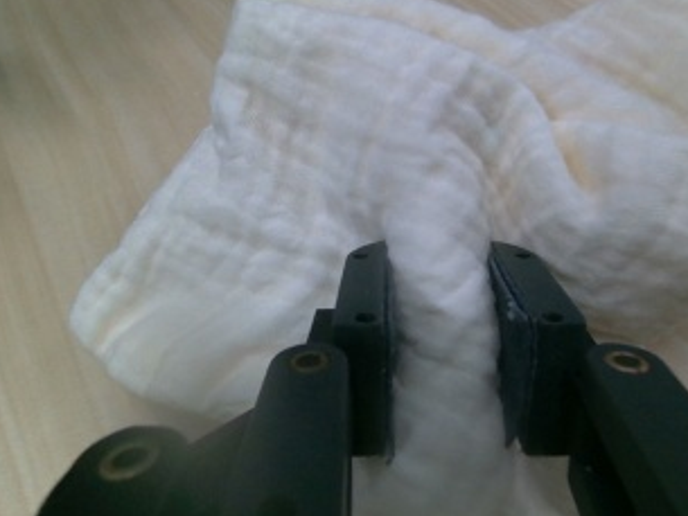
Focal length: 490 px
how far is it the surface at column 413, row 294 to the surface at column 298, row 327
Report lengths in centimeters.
2.4 centimeters
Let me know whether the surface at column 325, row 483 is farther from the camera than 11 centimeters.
no
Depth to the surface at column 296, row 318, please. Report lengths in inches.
3.8 inches
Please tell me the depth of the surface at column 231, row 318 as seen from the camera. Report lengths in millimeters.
99 millimeters
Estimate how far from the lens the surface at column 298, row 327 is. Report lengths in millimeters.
95 millimeters
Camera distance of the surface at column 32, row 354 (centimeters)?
14.7 centimeters
